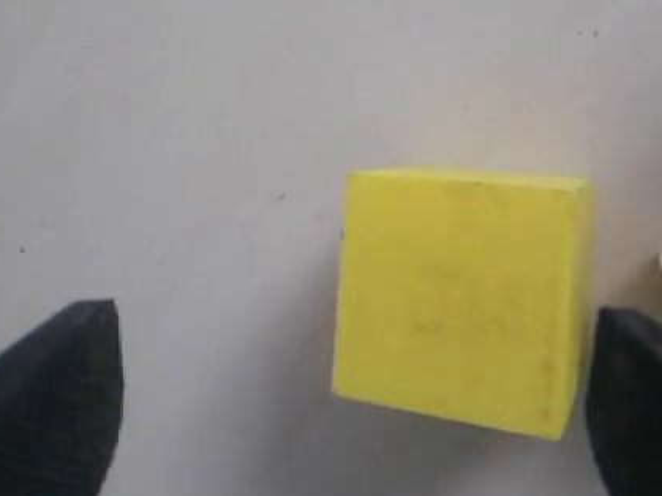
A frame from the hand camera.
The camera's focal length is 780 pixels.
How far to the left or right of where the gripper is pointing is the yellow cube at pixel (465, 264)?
0.025 m right
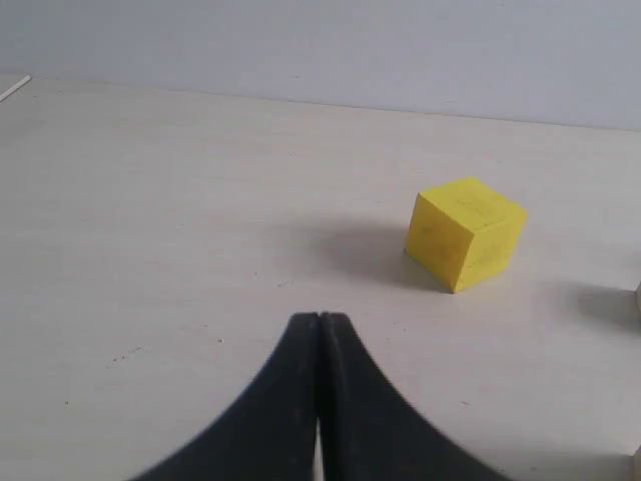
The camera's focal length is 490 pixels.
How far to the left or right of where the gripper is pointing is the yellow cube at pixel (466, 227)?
0.104 m right
